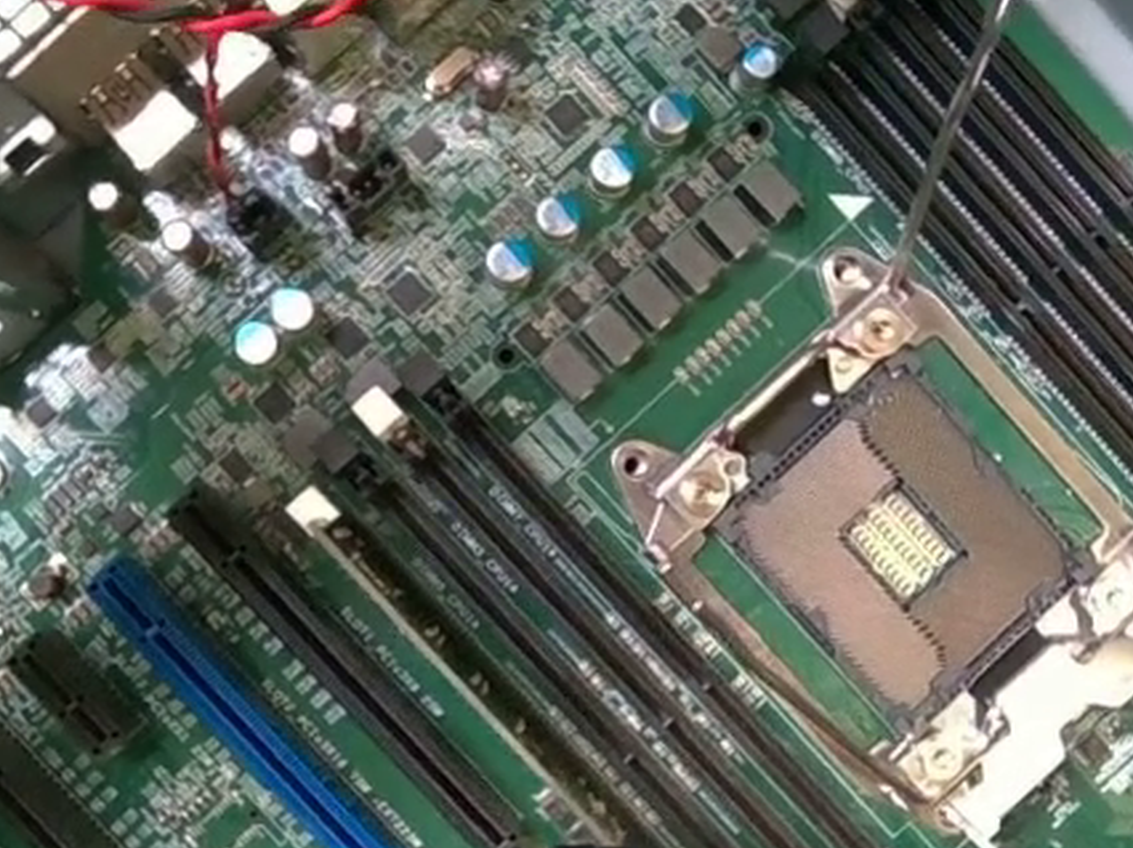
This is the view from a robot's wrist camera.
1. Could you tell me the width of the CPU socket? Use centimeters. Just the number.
8.7
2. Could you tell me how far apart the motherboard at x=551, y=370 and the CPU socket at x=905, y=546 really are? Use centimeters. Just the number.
7.8
